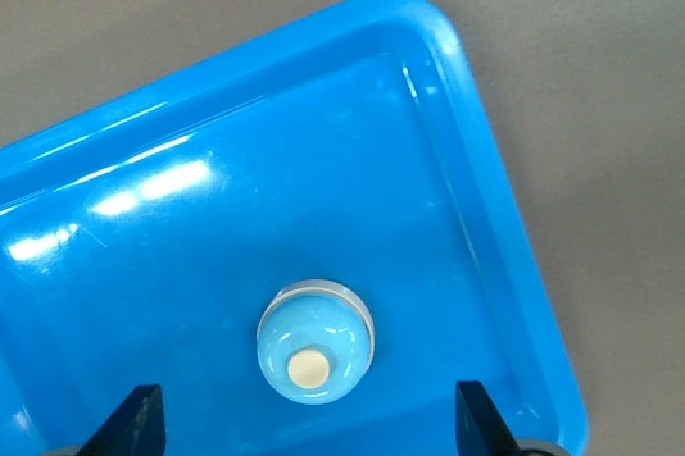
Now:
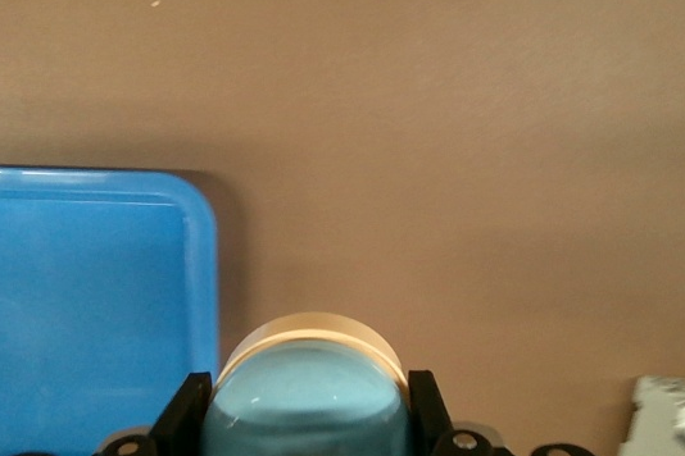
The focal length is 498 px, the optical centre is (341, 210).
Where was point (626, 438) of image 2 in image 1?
out of view
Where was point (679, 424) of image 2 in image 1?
out of view
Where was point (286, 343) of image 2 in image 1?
moved
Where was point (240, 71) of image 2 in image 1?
out of view
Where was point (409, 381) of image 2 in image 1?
on the gripper
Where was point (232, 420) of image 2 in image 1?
moved
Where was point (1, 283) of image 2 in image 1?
[215, 240]
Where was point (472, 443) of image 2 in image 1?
on the gripper
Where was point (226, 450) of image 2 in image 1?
moved
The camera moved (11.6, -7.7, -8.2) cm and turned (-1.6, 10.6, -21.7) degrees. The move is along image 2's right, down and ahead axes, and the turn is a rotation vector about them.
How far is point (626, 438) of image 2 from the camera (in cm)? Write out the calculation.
Same point in image 1: out of view, so can't triangulate
Estimated depth ~ 37.9 cm
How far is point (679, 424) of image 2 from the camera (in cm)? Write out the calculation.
Same point in image 1: out of view, so can't triangulate
Estimated depth ~ 33.1 cm
